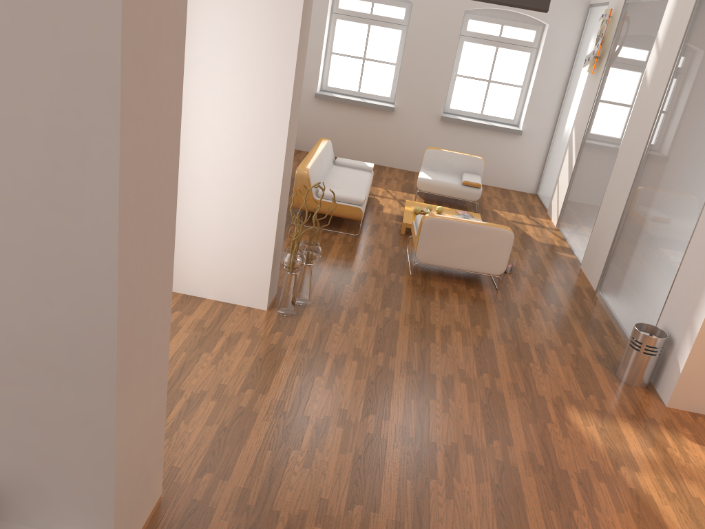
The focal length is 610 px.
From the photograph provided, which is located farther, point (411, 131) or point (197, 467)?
point (411, 131)

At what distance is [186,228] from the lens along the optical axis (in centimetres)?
479

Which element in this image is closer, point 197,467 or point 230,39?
point 197,467

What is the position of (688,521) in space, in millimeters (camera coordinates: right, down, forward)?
(1906, 1456, 3466)

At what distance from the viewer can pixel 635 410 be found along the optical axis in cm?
446

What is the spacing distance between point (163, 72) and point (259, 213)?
260cm

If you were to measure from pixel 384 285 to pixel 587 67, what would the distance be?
514 cm

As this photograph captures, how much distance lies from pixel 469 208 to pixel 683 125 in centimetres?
377

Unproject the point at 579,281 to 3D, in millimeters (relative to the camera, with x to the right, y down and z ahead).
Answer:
(2517, 187, 6775)

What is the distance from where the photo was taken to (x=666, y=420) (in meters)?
4.41

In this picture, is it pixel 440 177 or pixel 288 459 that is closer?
pixel 288 459

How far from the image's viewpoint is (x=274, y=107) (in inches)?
172

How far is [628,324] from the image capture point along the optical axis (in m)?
5.59

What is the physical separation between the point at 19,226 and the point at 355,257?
4476mm

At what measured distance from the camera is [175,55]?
7.09 ft

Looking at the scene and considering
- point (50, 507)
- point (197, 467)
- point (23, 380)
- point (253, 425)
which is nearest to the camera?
point (23, 380)

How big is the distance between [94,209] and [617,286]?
534 cm

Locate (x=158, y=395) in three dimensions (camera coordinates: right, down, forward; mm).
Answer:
(-855, 576, 2694)

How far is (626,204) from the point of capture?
6175 mm

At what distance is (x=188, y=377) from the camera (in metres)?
3.97

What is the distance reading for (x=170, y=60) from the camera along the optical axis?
212 centimetres

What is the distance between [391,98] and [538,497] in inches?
317

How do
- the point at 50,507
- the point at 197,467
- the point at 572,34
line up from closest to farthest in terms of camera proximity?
the point at 50,507
the point at 197,467
the point at 572,34
